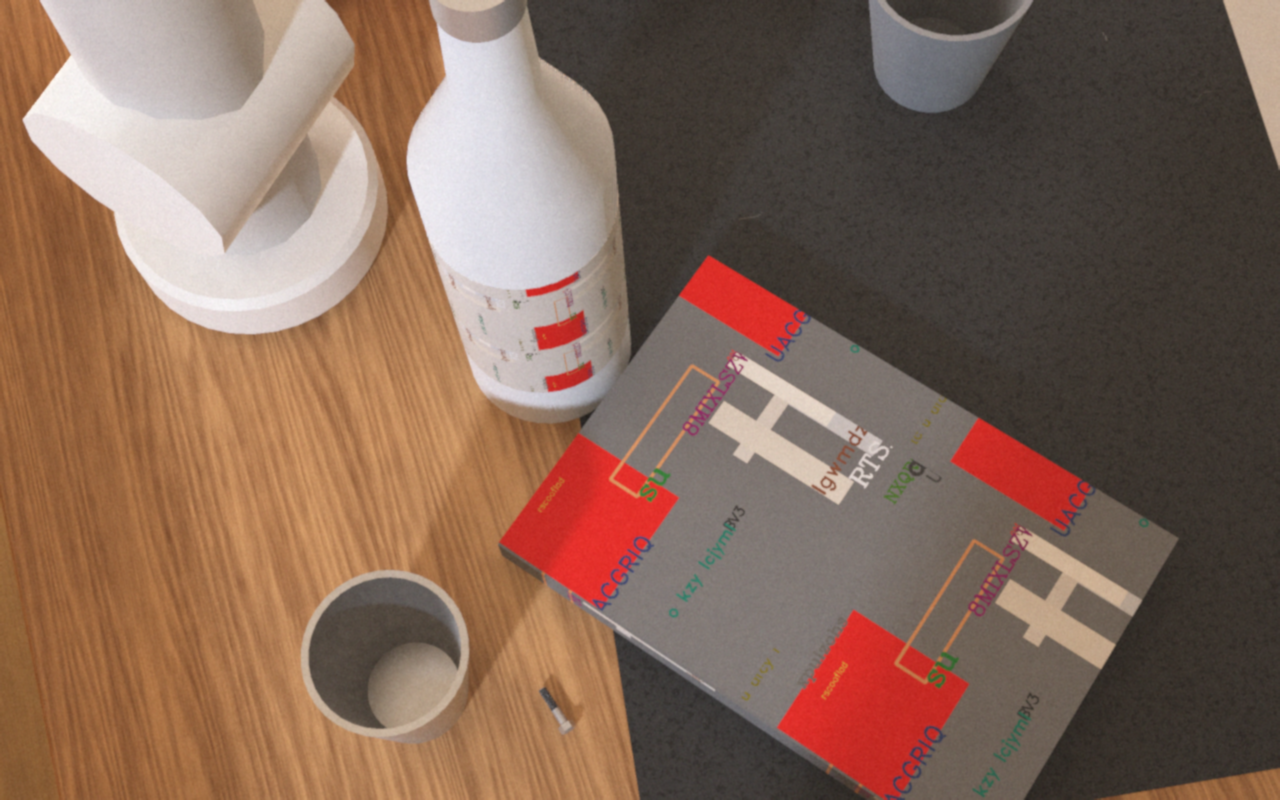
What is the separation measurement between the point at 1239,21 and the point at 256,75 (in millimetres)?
1268

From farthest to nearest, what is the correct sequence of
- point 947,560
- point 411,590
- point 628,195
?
point 628,195, point 947,560, point 411,590

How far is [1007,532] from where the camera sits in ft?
2.41

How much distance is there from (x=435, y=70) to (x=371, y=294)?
0.12 meters

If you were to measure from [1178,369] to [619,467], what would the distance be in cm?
26.3

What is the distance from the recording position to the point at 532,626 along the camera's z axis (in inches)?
29.42

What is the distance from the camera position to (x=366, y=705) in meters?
0.73

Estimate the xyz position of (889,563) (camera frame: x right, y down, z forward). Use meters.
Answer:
(0.108, 0.071, 0.732)

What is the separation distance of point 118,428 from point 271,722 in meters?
0.16

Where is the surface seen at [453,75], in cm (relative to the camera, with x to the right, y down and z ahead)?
(-6.0, -10.5, 54.9)

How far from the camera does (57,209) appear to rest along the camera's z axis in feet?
2.71

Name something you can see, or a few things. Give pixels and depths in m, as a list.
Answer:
- bottle (522,216): 0.596 m
- bolt (557,712): 0.729 m

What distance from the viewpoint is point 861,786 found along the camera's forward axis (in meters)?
0.70

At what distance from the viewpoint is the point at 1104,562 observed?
730 mm

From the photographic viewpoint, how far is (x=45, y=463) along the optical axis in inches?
30.72

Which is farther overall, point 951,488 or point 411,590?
point 951,488

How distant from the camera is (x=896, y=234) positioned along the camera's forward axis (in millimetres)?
809

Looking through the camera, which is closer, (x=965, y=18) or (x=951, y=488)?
(x=951, y=488)
